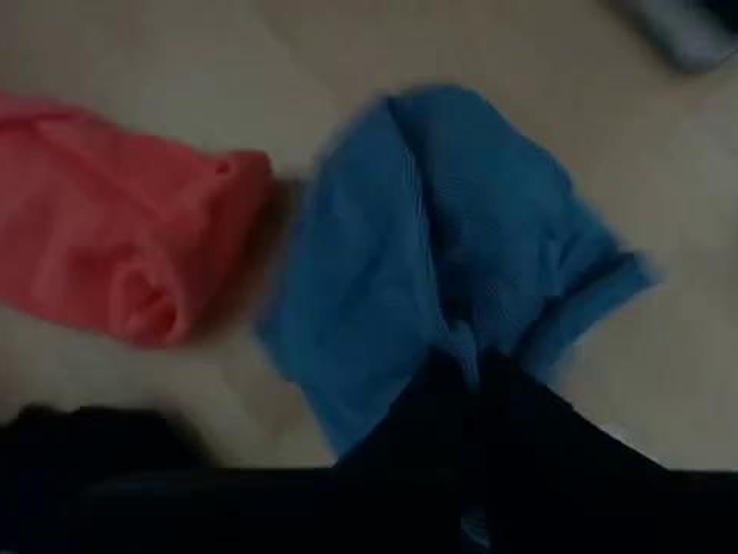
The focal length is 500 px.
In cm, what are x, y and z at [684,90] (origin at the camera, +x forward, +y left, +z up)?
(15.8, -10.7, 6.4)

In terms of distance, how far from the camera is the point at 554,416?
0.225 ft

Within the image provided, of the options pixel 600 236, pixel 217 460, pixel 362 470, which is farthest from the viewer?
pixel 217 460

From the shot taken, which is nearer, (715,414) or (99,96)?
(715,414)

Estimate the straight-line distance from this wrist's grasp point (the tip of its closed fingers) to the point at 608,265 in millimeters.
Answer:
60

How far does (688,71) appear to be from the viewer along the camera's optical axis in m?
0.16

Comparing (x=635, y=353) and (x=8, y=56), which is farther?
(x=8, y=56)

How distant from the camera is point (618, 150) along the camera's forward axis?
0.522ft

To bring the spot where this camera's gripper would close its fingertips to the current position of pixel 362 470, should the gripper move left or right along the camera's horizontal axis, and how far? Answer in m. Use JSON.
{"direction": "left", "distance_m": 0.022}

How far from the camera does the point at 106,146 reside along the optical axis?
6.39 inches

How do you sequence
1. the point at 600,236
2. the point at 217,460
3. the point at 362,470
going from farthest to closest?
the point at 217,460, the point at 600,236, the point at 362,470

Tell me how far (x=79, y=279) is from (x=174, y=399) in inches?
1.85

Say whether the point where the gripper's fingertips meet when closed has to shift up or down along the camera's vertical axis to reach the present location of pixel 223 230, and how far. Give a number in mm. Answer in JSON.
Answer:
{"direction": "up", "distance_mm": 32}

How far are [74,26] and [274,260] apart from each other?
0.358 feet

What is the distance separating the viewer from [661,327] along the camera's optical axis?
15.2 cm

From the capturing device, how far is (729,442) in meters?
0.15

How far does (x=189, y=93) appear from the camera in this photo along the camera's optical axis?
176mm

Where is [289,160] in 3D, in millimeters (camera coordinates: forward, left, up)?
(170, 26, 39)

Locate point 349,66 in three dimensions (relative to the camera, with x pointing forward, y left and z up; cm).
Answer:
(17.1, 0.6, 7.2)

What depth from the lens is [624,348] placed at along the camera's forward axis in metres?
0.15

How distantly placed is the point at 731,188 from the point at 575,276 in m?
0.07

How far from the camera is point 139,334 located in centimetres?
15.7

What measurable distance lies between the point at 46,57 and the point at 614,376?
0.22 meters

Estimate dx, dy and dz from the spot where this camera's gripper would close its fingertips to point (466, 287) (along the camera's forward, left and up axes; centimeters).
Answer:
(1.8, -0.4, 1.7)

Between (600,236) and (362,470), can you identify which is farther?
(600,236)

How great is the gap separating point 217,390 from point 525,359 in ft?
0.32

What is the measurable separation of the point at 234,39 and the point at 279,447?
138 mm
